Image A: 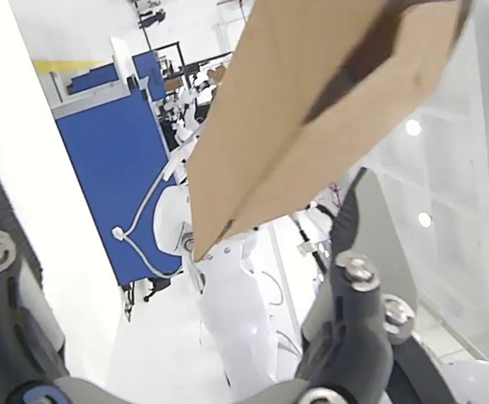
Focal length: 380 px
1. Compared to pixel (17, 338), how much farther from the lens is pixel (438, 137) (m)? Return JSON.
{"value_m": 5.44}
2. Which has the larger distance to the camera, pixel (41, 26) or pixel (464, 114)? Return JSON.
{"value": "pixel (464, 114)"}
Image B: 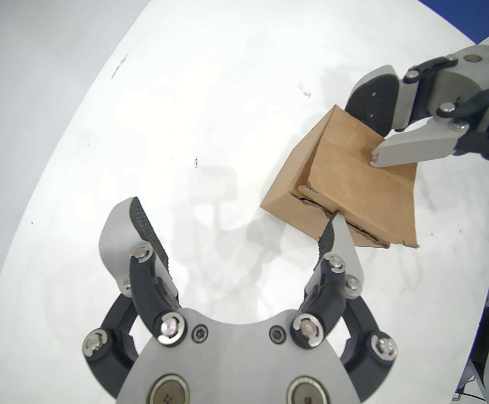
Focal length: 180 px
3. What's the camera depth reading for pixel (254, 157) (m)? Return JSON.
{"value_m": 0.21}
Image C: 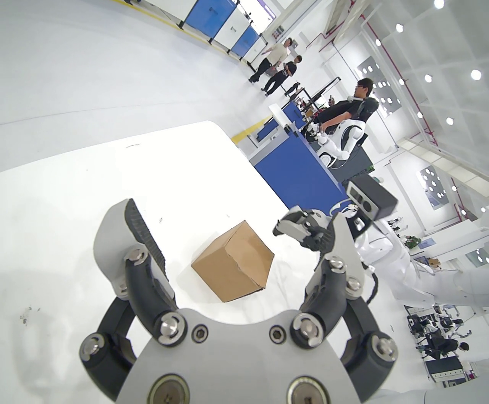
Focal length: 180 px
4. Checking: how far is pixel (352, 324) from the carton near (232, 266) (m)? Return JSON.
{"value_m": 0.19}
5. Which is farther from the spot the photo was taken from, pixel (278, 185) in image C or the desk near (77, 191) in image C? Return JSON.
{"value": "pixel (278, 185) in image C"}
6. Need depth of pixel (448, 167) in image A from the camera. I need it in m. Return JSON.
{"value_m": 5.58}
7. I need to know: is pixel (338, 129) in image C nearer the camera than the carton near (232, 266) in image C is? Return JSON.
{"value": false}
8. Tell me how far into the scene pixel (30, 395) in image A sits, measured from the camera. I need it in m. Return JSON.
{"value_m": 0.06}
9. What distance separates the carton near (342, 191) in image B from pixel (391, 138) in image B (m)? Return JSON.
{"value_m": 0.05}
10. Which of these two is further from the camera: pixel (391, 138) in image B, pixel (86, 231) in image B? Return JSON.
{"value": "pixel (86, 231) in image B"}
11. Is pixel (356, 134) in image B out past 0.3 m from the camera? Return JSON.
{"value": false}
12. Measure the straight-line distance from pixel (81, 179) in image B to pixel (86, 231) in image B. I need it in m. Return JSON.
{"value_m": 0.06}
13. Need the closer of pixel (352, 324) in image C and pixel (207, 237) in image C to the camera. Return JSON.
{"value": "pixel (352, 324) in image C"}
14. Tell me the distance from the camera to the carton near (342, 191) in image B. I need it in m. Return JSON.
{"value_m": 0.11}
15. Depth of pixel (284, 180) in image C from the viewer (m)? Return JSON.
{"value_m": 1.17}
